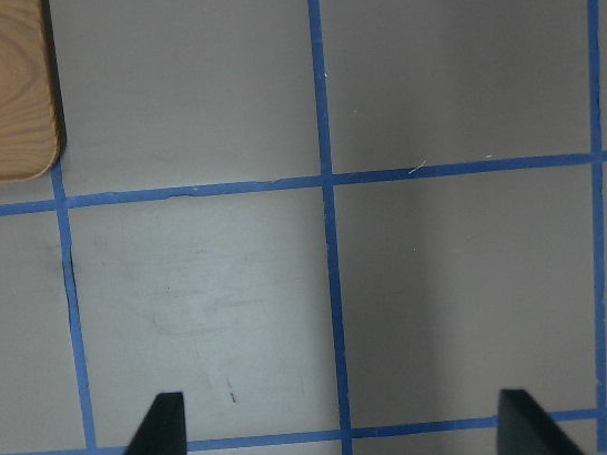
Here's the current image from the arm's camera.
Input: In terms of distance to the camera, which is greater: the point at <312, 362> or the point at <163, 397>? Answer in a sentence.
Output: Given the point at <312, 362> and the point at <163, 397>, the farther one from the lens is the point at <312, 362>.
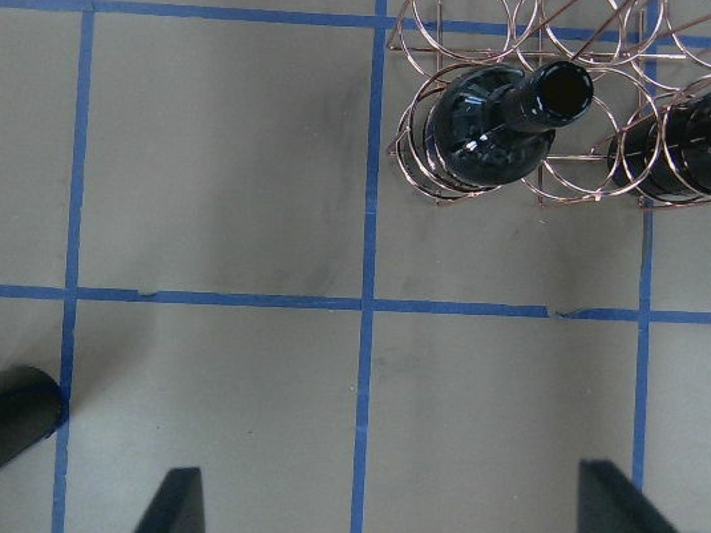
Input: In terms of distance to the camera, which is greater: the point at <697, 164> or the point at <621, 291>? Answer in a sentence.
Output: Given the point at <697, 164> and the point at <621, 291>, the farther one from the lens is the point at <621, 291>.
